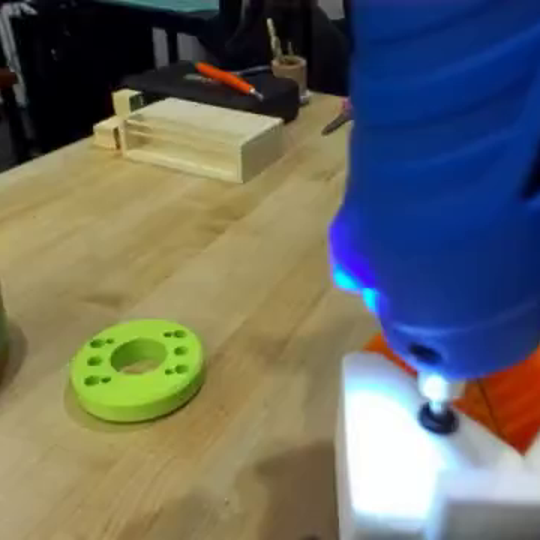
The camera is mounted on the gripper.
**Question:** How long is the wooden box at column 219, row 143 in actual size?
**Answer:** Around 21.1 cm

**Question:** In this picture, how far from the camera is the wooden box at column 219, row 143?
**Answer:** Around 66.8 cm

